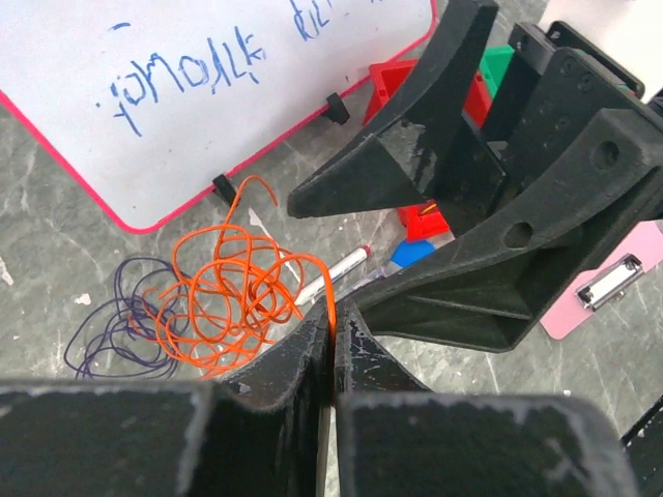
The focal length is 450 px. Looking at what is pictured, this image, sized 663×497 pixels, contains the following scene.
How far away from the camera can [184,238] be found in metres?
0.451

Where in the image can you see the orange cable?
(223,295)

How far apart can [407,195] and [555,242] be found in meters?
0.095

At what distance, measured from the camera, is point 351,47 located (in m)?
0.473

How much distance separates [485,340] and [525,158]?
7.3 cm

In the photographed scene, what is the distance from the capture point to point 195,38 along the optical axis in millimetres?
383

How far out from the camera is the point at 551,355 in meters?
0.480

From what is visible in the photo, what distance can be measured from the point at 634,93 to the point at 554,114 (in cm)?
2.5

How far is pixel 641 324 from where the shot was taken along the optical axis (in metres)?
0.505

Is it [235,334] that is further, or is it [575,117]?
[235,334]

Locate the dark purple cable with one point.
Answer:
(119, 331)

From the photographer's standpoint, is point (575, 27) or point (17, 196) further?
point (17, 196)

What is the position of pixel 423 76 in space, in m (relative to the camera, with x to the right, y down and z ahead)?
(0.039, -0.073, 0.187)

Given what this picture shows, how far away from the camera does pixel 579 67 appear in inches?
5.48

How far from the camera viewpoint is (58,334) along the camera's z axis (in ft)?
1.389

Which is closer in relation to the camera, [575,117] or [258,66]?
[575,117]

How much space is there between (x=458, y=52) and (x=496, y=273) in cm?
8.9

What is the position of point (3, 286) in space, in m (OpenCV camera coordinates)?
(-0.304, 0.035, 0.429)

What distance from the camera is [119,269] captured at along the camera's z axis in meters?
0.445
